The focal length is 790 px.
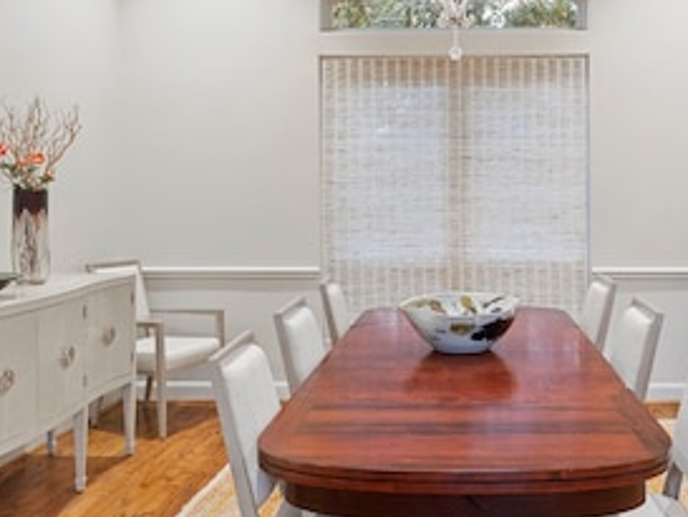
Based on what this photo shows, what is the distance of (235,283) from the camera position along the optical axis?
196 inches

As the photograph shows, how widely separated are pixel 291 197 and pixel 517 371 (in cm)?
281

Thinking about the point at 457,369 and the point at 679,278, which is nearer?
the point at 457,369

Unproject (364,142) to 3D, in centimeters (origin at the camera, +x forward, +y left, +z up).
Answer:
(478, -14, 71)

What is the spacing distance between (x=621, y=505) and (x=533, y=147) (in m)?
3.33

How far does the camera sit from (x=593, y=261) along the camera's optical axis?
15.1 ft

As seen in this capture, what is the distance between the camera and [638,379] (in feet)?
8.02

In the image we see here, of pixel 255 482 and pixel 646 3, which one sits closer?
pixel 255 482

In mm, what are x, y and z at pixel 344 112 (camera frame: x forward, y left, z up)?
(4788, -21, 895)

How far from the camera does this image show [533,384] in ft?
6.99

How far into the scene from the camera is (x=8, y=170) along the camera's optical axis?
3550 mm

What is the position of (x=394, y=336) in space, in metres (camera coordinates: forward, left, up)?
(2.85, -0.20, -0.28)

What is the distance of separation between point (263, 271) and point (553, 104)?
2026mm

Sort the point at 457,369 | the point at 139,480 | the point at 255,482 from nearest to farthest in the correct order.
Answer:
the point at 255,482 < the point at 457,369 < the point at 139,480

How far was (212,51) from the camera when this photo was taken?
489 cm

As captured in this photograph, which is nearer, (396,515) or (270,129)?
(396,515)

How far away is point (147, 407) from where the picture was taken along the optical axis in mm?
4829

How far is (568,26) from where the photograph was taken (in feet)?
15.1

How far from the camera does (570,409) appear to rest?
1876 millimetres

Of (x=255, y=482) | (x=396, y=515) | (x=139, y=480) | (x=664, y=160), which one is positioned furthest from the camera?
(x=664, y=160)

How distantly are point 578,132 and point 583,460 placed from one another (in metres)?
3.38

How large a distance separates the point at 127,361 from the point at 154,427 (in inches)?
28.6

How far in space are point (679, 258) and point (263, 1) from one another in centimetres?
296
